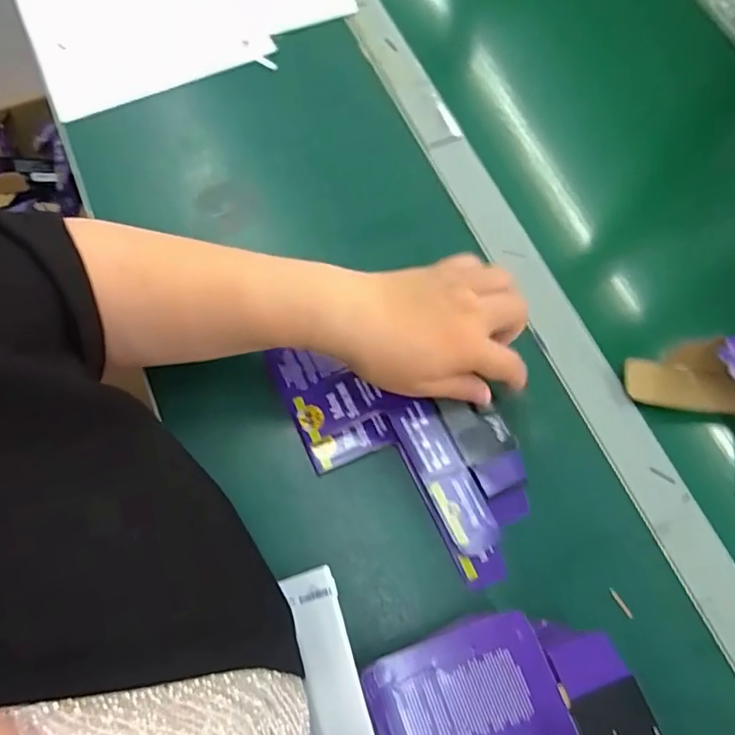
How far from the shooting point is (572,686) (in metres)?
0.29

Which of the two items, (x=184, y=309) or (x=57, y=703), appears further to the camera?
(x=184, y=309)

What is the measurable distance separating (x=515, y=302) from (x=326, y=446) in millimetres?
164

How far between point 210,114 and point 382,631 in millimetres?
489

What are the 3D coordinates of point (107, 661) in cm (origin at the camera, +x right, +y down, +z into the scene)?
(-9.6, 10.9, 18.7)

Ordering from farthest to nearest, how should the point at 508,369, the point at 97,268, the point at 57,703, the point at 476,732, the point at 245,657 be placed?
the point at 508,369
the point at 97,268
the point at 476,732
the point at 245,657
the point at 57,703

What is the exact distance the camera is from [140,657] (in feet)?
0.65

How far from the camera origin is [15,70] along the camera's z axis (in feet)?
4.75

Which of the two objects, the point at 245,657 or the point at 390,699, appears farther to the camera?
the point at 390,699

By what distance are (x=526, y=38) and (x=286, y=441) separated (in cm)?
94.1

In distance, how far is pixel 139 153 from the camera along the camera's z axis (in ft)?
1.76

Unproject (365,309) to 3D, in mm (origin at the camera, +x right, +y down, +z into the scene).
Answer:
(-2, -32, 334)

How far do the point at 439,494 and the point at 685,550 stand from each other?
0.580 ft

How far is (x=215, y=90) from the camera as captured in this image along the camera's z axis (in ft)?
1.82

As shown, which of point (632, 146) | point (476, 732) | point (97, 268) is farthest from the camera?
point (632, 146)

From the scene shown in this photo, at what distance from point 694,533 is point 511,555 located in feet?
0.42

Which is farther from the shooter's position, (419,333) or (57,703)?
(419,333)

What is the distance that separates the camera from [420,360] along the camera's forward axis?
1.140 ft

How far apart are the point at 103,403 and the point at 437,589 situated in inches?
9.75

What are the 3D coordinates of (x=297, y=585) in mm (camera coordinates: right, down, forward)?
(-44, 138, 331)

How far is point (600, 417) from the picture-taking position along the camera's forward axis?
1.388ft

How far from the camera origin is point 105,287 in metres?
0.34

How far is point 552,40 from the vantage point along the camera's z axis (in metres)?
1.01
